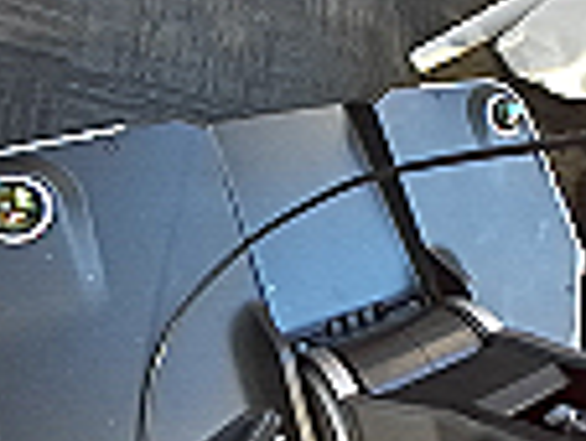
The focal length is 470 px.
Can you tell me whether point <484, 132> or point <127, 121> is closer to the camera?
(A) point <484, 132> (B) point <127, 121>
A
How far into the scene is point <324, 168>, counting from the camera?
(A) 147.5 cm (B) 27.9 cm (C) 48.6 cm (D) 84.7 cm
C
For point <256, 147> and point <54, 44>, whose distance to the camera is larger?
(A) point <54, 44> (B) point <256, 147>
A
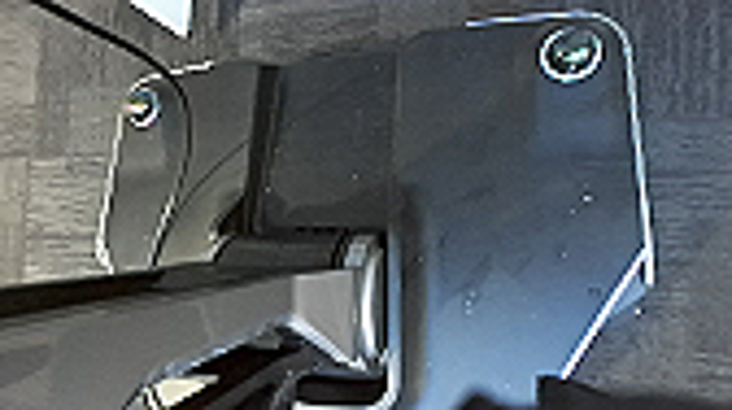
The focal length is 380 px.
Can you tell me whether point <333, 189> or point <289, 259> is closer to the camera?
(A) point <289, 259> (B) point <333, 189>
A
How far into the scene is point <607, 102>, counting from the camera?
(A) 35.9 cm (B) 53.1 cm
A
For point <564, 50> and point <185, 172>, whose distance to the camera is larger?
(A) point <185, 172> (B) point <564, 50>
A
